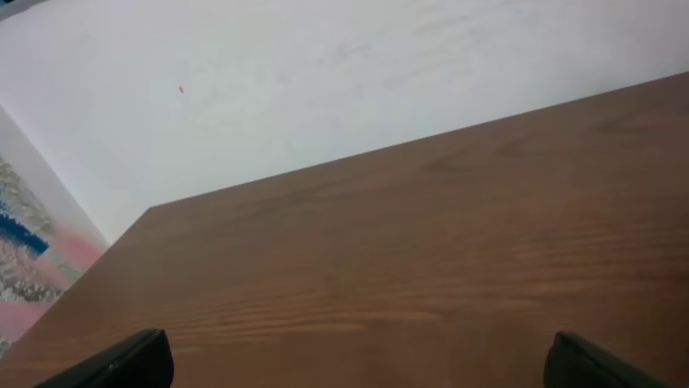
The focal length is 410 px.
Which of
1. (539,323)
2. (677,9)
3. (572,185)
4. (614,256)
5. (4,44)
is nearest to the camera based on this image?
(539,323)

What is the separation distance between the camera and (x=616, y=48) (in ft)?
1.702

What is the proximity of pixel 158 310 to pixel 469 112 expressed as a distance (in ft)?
1.560

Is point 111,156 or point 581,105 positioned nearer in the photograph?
point 581,105

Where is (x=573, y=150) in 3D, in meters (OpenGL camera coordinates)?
(0.253, 0.048, -0.444)

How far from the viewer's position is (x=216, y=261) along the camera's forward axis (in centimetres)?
49.5

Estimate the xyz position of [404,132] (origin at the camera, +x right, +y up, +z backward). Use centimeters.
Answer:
(9.2, 9.2, -61.7)

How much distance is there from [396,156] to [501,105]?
166 millimetres

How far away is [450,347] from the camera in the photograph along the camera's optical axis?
0.281 metres

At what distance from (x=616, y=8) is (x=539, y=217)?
0.324 meters

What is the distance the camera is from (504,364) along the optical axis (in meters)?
0.256

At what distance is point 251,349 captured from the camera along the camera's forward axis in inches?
13.56

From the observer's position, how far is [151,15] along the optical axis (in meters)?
0.590

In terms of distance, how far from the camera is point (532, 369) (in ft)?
0.810

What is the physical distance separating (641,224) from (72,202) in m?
0.883

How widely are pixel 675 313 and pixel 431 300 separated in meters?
0.159

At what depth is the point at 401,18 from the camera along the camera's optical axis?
0.542 meters

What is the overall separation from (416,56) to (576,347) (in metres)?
0.531

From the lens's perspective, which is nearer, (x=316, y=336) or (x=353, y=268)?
(x=316, y=336)

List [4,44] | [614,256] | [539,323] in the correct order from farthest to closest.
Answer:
[4,44] > [614,256] > [539,323]

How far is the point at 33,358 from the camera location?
17.42 inches

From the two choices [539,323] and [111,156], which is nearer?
[539,323]

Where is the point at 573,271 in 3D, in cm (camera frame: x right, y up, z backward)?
(17.4, -5.9, -30.2)
